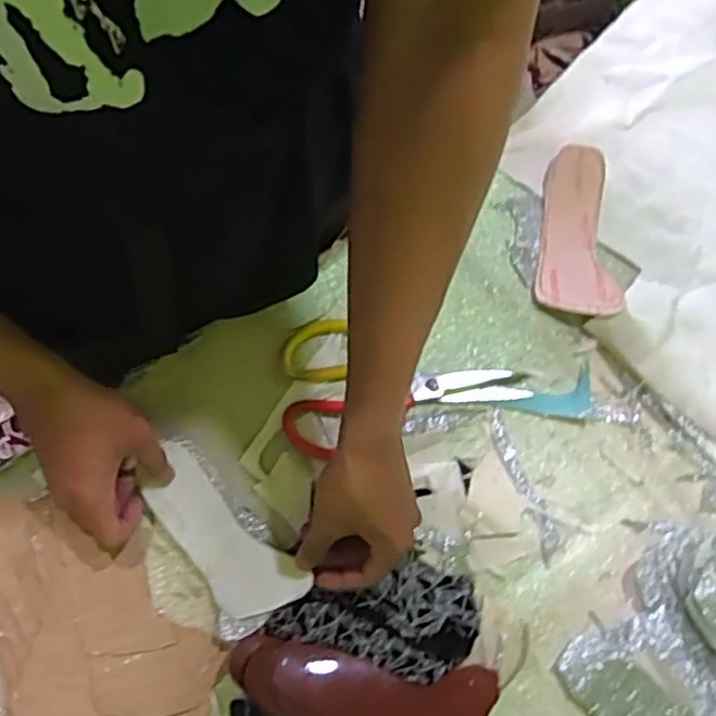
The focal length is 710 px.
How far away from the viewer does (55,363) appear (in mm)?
476

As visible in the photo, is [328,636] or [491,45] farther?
[328,636]

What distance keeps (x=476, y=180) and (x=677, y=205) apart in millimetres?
403

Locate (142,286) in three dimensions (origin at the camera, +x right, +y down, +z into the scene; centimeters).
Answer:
(-13.9, -4.4, 46.1)

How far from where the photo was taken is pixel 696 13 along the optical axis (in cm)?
75.7

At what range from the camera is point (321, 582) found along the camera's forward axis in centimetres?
53.7

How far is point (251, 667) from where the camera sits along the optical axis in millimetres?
503

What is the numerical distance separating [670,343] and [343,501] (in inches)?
13.64

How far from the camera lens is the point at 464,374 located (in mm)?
633

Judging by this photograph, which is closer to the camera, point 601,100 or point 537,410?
point 537,410

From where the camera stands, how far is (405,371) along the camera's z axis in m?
0.450

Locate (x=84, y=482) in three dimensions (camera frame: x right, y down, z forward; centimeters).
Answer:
(-19.1, 8.7, 47.9)

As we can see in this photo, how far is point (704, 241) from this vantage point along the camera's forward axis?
703mm

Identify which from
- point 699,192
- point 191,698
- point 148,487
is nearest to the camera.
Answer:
point 191,698

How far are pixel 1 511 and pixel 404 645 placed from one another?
33.2cm

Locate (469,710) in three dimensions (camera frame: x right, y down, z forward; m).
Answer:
(0.084, 0.265, 0.512)

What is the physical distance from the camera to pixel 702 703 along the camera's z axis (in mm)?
556

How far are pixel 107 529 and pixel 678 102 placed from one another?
2.112 ft

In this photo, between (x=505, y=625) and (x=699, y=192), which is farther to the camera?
(x=699, y=192)

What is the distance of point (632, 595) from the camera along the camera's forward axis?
1.900ft

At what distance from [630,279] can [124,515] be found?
0.483m

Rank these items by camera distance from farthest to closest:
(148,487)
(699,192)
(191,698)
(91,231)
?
1. (699,192)
2. (148,487)
3. (191,698)
4. (91,231)

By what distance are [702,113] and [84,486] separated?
65.9 centimetres
